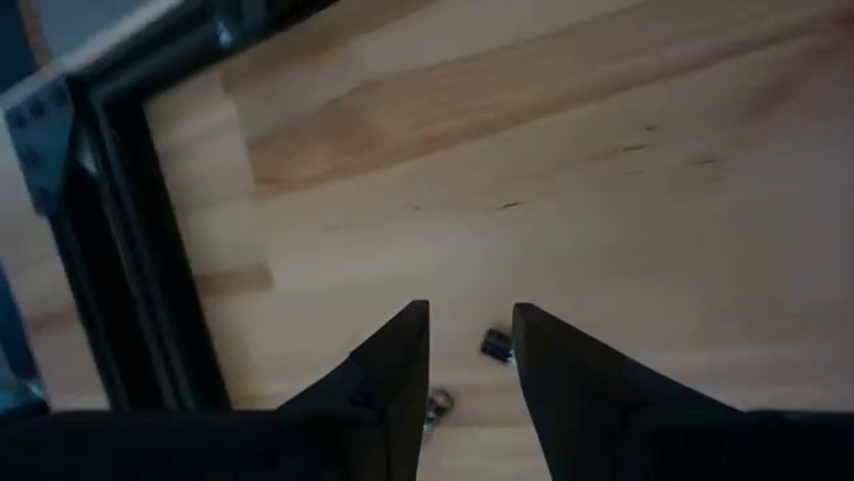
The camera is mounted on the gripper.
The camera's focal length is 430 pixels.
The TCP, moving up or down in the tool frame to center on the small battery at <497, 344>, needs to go 3.9 centimetres down.
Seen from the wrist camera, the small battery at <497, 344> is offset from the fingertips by 1.6 centimetres to the right.
